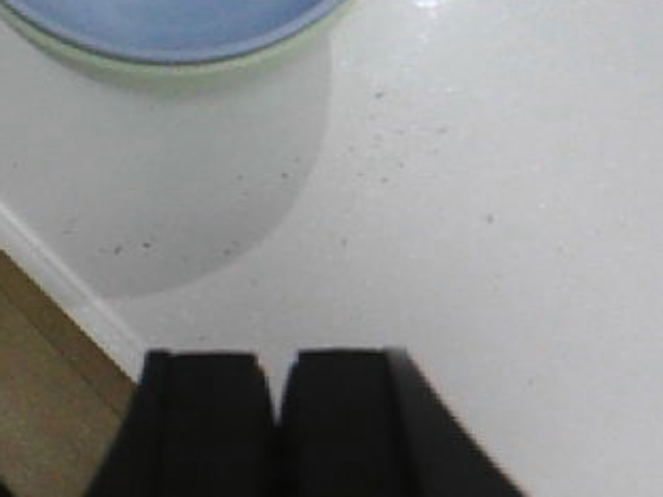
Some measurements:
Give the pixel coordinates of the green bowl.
(223, 62)
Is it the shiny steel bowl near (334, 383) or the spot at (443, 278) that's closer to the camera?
not in view
